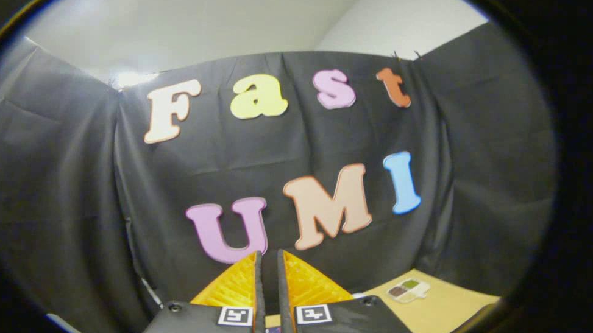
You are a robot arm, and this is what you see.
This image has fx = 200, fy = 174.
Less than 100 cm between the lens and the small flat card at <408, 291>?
Yes.
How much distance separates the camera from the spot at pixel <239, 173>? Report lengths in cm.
The camera is 70.9 cm from the spot at pixel <239, 173>.
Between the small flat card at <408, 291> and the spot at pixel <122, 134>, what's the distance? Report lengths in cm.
Somewhere around 146.7 cm.
